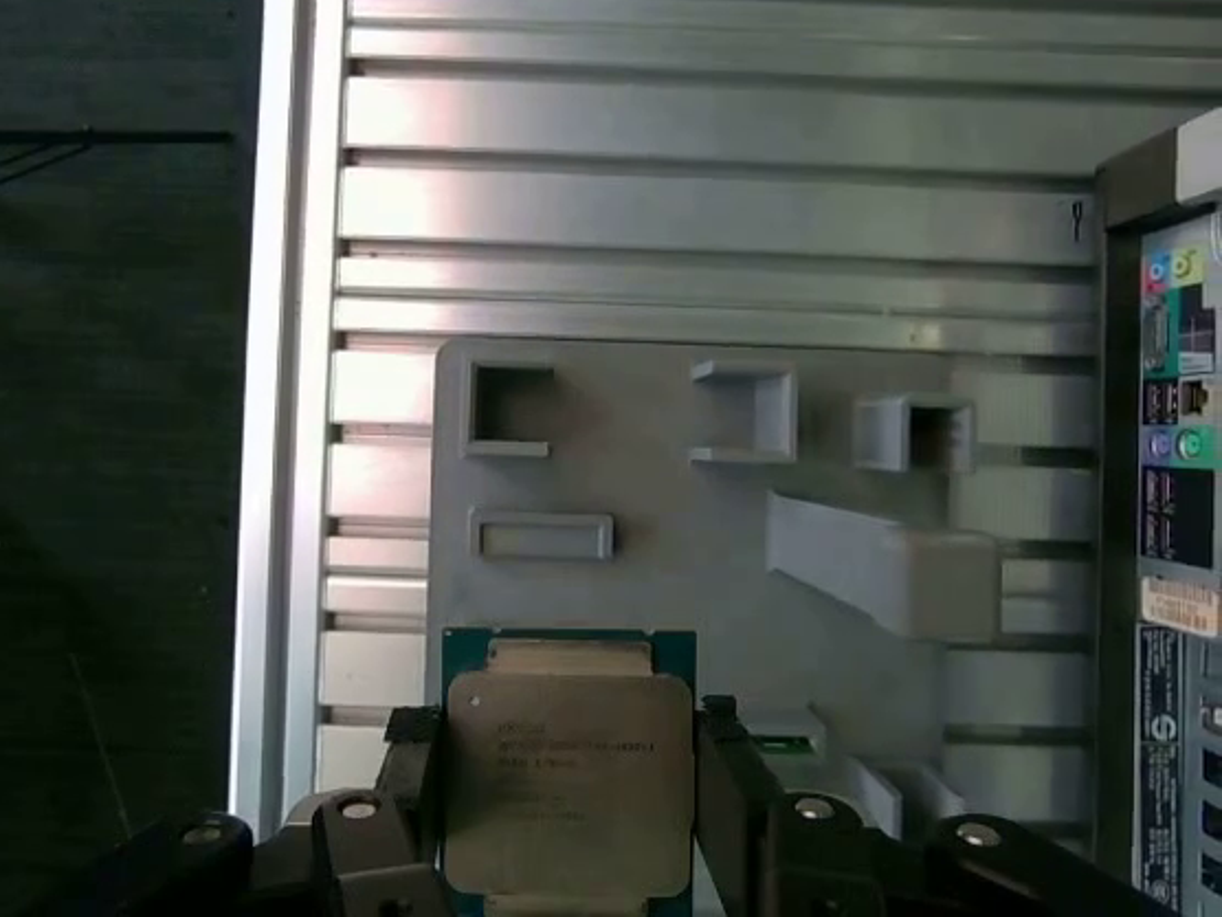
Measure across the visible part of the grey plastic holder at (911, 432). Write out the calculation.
Physical span ≈ 4.6 cm
Edges: (853, 433), (974, 433)
Apparent span = 974 − 853 = 121 px
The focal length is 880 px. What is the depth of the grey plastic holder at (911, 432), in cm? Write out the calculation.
Depth = focal length × physical span ÷ apparent span = 880 × 4.6 ÷ 121 = 33.5 cm
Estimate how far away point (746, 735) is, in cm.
14.3
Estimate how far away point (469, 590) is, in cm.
36.3
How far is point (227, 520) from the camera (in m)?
1.228
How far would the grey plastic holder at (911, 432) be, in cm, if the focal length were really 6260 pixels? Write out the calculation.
Depth = focal length × physical span ÷ apparent span = 6260 × 4.6 ÷ 121 = 238.0 cm
